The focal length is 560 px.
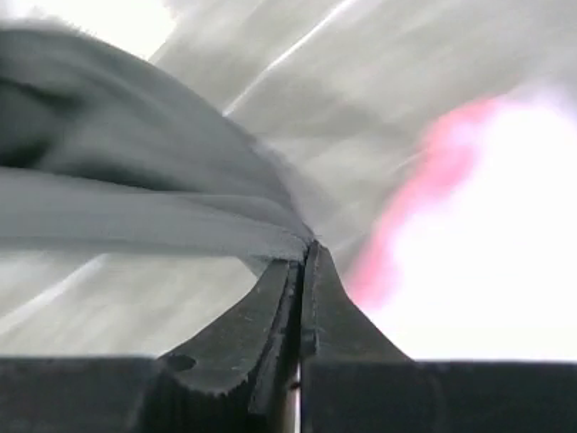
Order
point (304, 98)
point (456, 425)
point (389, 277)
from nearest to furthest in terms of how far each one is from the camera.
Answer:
1. point (456, 425)
2. point (389, 277)
3. point (304, 98)

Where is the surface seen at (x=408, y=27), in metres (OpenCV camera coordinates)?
(0.073, -0.115, 0.332)

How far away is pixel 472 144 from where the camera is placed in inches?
12.77

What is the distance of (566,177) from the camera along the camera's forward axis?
12.91 inches

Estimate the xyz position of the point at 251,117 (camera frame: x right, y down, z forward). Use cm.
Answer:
(-2.2, -5.9, 33.2)

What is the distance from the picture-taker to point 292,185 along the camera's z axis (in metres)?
0.341

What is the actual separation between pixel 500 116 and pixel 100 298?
0.260 m

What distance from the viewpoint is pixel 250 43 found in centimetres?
32.5

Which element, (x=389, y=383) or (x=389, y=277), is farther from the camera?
(x=389, y=277)

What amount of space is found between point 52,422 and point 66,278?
327 millimetres

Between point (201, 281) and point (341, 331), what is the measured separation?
0.868 feet

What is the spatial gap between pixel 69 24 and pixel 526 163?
0.273 meters

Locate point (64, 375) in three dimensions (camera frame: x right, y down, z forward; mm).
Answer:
(-13, 9, 35)

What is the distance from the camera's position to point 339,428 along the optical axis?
0.032m

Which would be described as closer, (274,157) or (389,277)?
(389,277)

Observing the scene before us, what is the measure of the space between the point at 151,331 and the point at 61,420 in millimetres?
327

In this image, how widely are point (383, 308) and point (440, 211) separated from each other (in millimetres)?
62

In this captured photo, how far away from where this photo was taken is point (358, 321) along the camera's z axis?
9.4cm

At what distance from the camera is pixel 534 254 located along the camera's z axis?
0.325 m

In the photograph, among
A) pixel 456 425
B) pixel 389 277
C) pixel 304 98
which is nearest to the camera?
pixel 456 425

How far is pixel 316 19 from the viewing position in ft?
1.069

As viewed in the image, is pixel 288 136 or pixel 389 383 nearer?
pixel 389 383

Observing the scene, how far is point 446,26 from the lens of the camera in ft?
1.095
